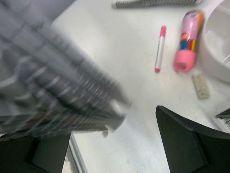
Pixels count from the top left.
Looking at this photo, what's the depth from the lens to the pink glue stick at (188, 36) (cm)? 30.2 centimeters
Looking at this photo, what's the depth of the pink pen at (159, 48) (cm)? 35.5 centimeters
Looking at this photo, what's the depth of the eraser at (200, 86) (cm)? 29.9 centimeters
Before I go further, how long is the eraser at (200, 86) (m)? 0.056 meters
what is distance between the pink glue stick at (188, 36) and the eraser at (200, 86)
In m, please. 0.111 meters
